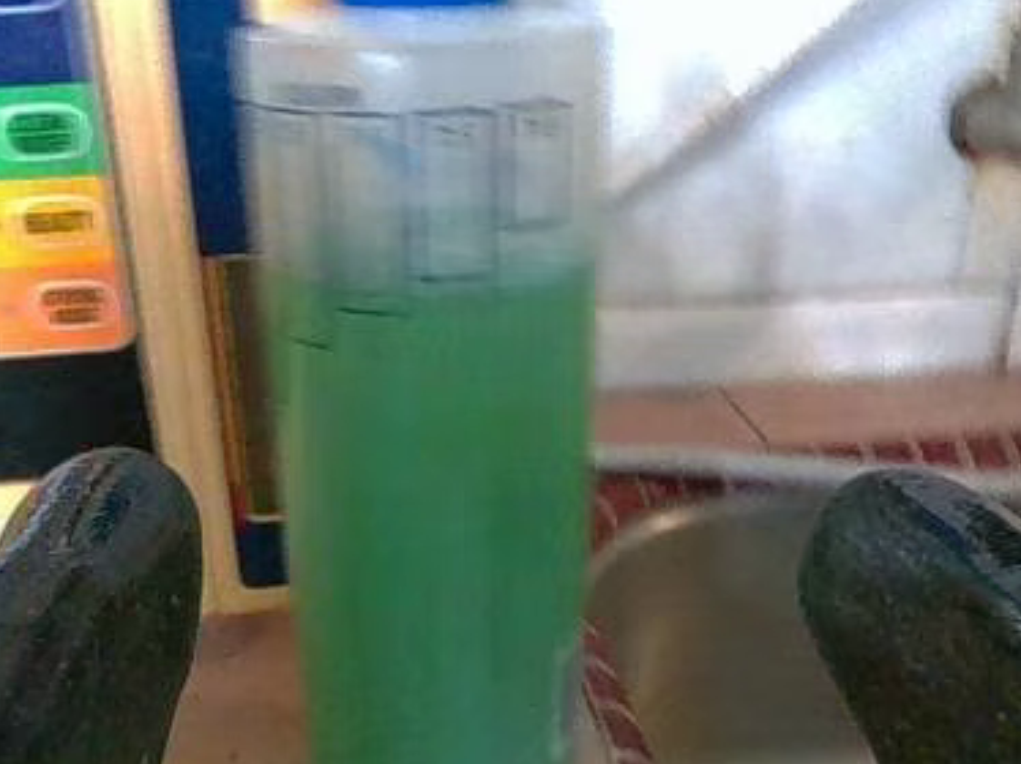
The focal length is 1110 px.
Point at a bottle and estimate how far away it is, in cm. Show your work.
Position in the image: (435, 473)
Edge pixels: (271, 345), (591, 345)
Apparent size = 591 - 271 = 320 px
Physical size ≈ 5.5 cm
Depth = focal length · physical size / apparent size = 1110 · 5.5 / 320 = 19.1 cm
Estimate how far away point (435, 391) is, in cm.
18.0
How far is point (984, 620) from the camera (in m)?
0.08
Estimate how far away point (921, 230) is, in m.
0.46
